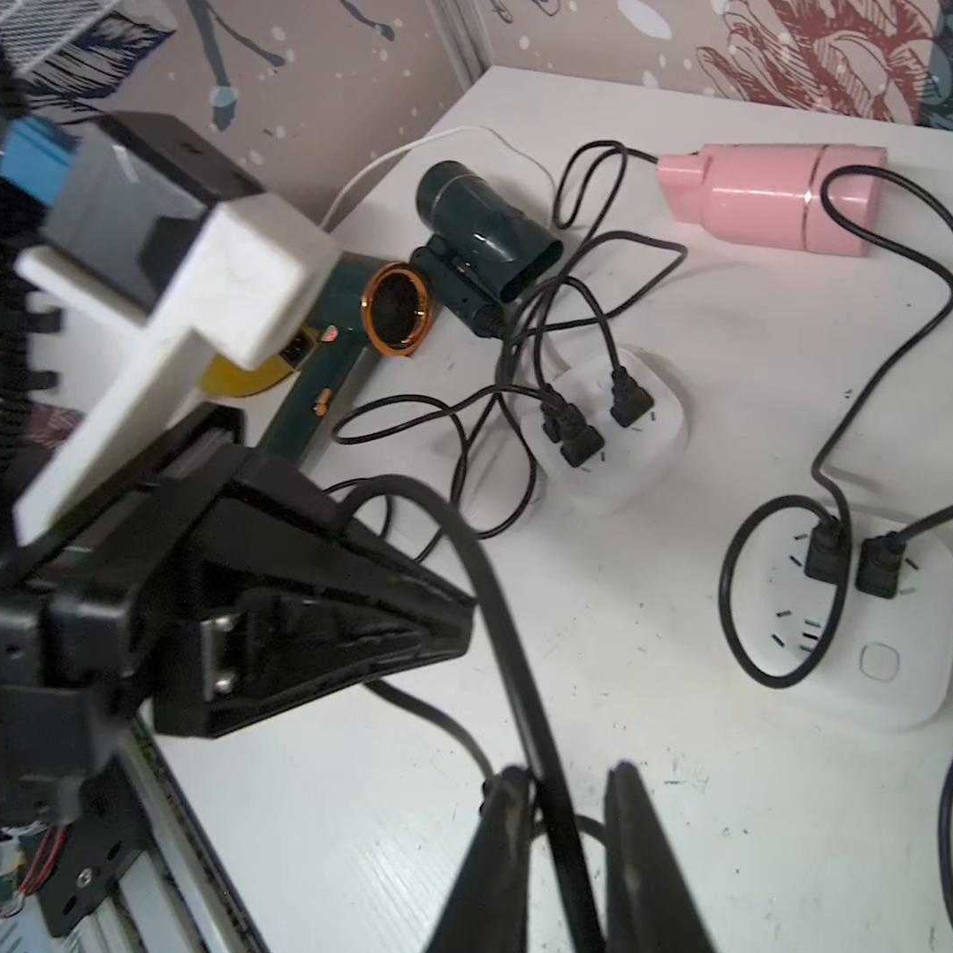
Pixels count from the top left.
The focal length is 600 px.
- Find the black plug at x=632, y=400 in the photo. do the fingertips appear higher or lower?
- lower
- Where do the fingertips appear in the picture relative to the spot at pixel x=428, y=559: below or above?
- below
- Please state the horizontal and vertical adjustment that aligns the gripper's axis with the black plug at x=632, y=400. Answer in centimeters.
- right: 4.0 centimeters / down: 5.5 centimeters
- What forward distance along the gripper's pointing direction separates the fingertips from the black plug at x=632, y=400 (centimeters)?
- 29.7 centimeters
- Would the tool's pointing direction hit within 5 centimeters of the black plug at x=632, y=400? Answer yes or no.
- no
